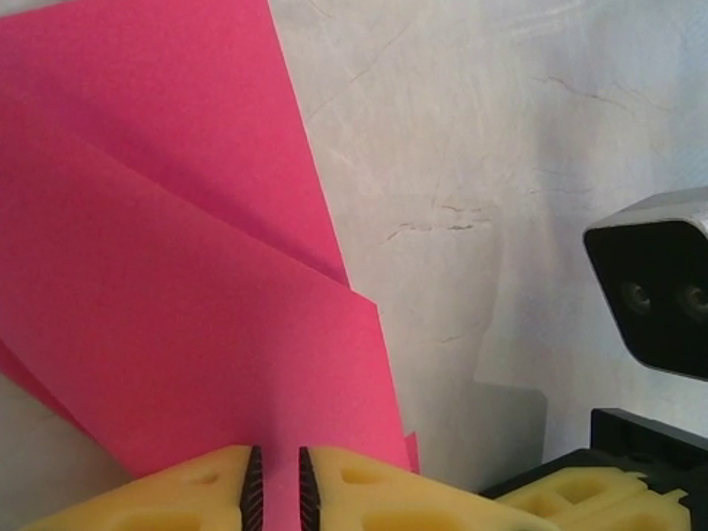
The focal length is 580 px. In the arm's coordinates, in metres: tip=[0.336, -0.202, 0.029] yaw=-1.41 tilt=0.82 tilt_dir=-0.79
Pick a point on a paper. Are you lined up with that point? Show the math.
Paper: pixel (81, 252)
Spot straight below the gripper: (258, 465)
Gap right in the image ≈ -0.031 m
Gap up in the image ≈ 0.036 m
Image right, in the arm's axes = (cos(yaw), sin(yaw)) = (cos(-1.41), sin(-1.41)) = (0.160, -0.987)
Image up, in the arm's axes = (-sin(yaw), cos(yaw)) = (0.987, 0.160)
Move = gap right · image right + gap up · image up = -0.031 · (0.160, -0.987) + 0.036 · (0.987, 0.160) = (0.031, 0.036) m
Target = tip + move = (0.336, -0.202) + (0.031, 0.036) = (0.367, -0.166) m
Length of the move = √(0.031² + 0.036²) = 0.048 m
Lined up (within 0.02 m)? 0.048 ≥ 0.02, so no
